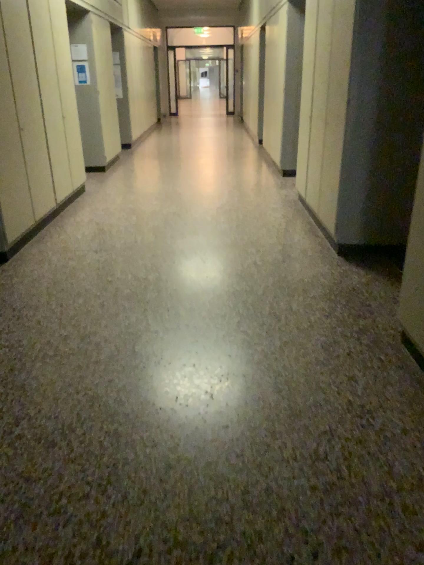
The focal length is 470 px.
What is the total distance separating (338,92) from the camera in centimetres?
356

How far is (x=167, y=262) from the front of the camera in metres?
3.72

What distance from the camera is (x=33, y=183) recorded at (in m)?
4.22

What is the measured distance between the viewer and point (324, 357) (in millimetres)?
2461

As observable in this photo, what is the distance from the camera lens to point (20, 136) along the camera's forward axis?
3896 mm

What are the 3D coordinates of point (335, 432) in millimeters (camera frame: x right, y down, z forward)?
(511, 642, 1944)

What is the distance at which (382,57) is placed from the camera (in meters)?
3.24

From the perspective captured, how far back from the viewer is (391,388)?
7.23ft

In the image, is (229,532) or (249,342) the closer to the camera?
(229,532)

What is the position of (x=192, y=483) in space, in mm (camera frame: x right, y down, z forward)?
(-68, 748, 1710)

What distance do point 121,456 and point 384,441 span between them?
1.04 meters

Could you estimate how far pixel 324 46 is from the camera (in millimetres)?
3887

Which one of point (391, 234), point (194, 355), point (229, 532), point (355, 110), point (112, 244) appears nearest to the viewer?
point (229, 532)

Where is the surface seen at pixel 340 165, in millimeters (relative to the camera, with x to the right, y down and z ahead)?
(964, -828, 3539)

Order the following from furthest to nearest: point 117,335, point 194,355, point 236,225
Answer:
1. point 236,225
2. point 117,335
3. point 194,355

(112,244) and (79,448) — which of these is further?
(112,244)

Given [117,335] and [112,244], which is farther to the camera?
[112,244]

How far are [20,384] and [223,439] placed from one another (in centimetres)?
106

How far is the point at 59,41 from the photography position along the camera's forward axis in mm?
4973

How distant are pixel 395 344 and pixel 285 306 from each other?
27.9 inches

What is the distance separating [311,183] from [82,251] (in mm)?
2199

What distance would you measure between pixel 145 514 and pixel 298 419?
0.76 meters

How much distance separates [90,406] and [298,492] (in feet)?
3.23
